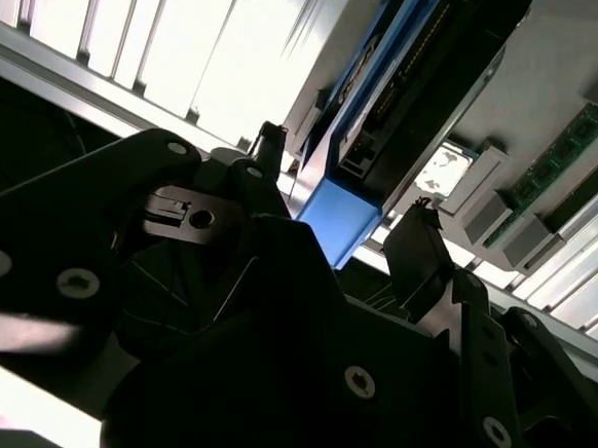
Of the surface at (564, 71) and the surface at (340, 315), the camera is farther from the surface at (564, 71).
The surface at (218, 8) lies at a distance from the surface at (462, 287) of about 217 mm.
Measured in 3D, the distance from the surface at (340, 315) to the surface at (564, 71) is 239 mm.
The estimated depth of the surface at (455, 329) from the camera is 92 mm.
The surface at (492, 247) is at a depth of 267 mm.
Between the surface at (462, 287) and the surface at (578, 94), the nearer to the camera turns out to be the surface at (462, 287).
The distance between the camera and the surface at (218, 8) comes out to 241 mm.
